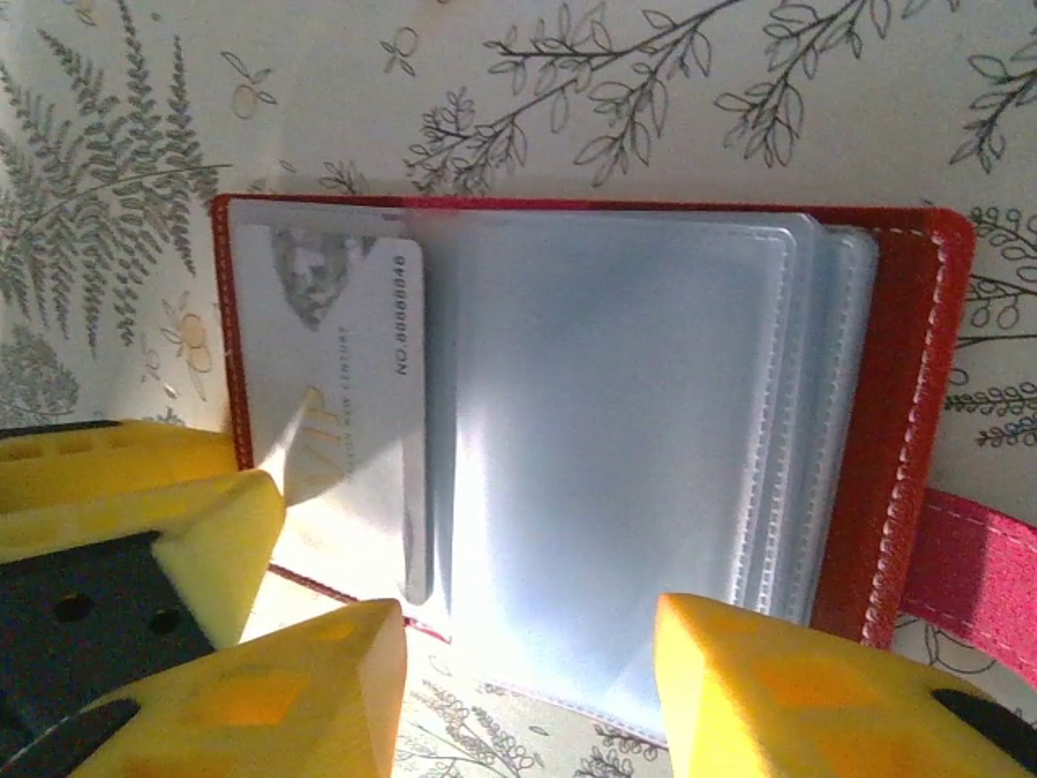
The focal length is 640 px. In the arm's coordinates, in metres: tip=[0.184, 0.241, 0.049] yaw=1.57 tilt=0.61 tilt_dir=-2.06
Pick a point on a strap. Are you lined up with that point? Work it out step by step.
Strap: at (974, 563)
Where the gripper would land if lowered vertically: (608, 558)
Offset right in the picture: about 0.056 m
Offset up in the picture: about 0.007 m
Picture right, in the arm's axes = (cos(yaw), sin(yaw)) = (cos(1.57), sin(1.57)) = (0.001, 1.000)
Picture up, in the arm's axes = (-sin(yaw), cos(yaw)) = (-1.000, 0.001)
Move = offset right * picture right + offset up * picture up = 0.056 * (0.001, 1.000) + 0.007 * (-1.000, 0.001) = (-0.007, 0.056) m
Goal = tip + move = (0.184, 0.241) + (-0.007, 0.056) = (0.177, 0.297) m
Distance to move = sqrt((-0.007)^2 + 0.056^2) = 0.056 m
Lined up (within 0.02 m)? 0.056 >= 0.02, so no
